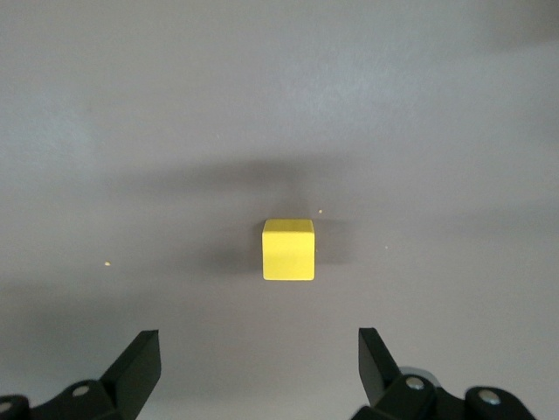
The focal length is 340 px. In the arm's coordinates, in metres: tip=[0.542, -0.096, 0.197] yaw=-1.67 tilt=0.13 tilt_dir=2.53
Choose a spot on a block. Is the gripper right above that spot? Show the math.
Block: pixel (288, 249)
Spot straight below the gripper: (278, 236)
Gap right in the picture ≈ 0.009 m
Gap up in the picture ≈ -0.013 m
Picture right, in the arm's axes = (cos(yaw), sin(yaw)) = (cos(-1.67), sin(-1.67)) = (-0.099, -0.995)
Picture up, in the arm's axes = (-sin(yaw), cos(yaw)) = (0.995, -0.099)
Move = gap right × picture right + gap up × picture up = 0.009 × (-0.099, -0.995) + (-0.013) × (0.995, -0.099) = (-0.014, -0.008) m
New position = tip + move = (0.542, -0.096) + (-0.014, -0.008) = (0.528, -0.104) m
Length of the move = √((-0.014)² + (-0.008)²) = 0.016 m
Lined up (within 0.02 m)? 0.016 < 0.02, so yes
